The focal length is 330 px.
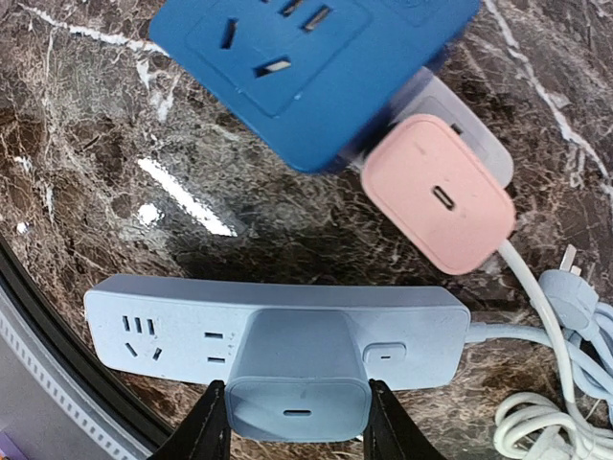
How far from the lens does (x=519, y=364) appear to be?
156 mm

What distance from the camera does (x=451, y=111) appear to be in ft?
0.36

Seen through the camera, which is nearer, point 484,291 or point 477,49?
point 477,49

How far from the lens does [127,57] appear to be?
0.16m

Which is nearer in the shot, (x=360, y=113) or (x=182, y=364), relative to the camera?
(x=360, y=113)

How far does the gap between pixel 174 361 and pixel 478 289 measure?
0.504 feet

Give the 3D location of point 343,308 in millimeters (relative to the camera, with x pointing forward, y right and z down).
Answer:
(124, 18, 30)

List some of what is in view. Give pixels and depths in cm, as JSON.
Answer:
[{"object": "pale blue power strip", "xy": [164, 321], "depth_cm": 12.7}, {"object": "pale blue charger", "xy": [299, 368], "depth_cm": 8.7}, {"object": "pink charger", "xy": [441, 205], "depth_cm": 7.8}, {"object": "blue cube adapter", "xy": [288, 57], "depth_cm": 6.1}]

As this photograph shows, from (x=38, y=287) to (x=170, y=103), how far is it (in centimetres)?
20.2

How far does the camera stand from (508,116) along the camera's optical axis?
0.434ft

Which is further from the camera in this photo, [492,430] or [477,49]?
[492,430]

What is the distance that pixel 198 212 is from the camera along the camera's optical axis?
173 millimetres

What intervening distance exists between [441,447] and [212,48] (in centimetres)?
25.0

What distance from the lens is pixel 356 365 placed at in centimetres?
9.0

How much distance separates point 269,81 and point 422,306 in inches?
4.02

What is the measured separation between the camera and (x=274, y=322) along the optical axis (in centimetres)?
11.5

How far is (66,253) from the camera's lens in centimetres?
20.3

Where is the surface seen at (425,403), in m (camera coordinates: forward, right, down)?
(0.172, 0.079, 0.106)
